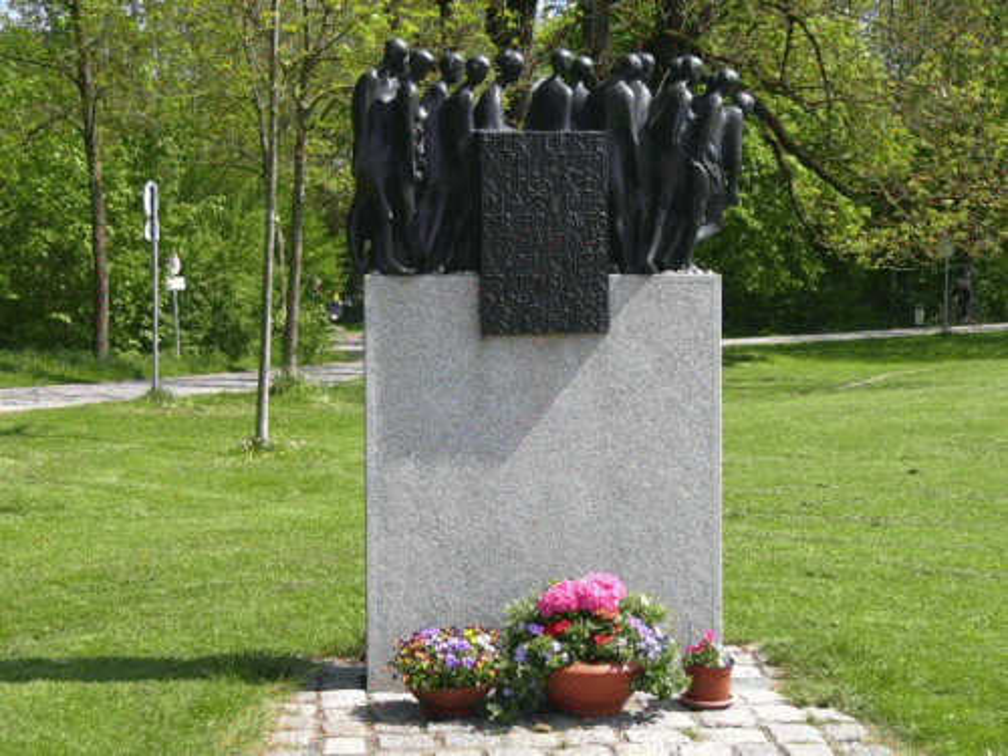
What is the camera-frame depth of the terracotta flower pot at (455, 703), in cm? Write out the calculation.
Edges: (413, 693), (489, 689)
True span across the line of sight ≈ 37.4 cm
Span in pixels = sqrt((489 - 413)^2 + (693 - 689)^2) = 76 px
Focal length ≈ 1540 px
Depth = focal length * true span / span in pixels = 1540 * 37.4 / 76 = 757.8 cm
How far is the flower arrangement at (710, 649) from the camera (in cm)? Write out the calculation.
Edges: (683, 660), (732, 660)
True span across the line of sight ≈ 25.3 cm
Span in pixels = 732 - 683 = 49 px
Depth = focal length * true span / span in pixels = 1540 * 25.3 / 49 = 795.1 cm
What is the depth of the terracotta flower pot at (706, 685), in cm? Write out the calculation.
Edges: (680, 697), (732, 697)
True span across the line of sight ≈ 26.2 cm
Span in pixels = 732 - 680 = 52 px
Depth = focal length * true span / span in pixels = 1540 * 26.2 / 52 = 775.9 cm
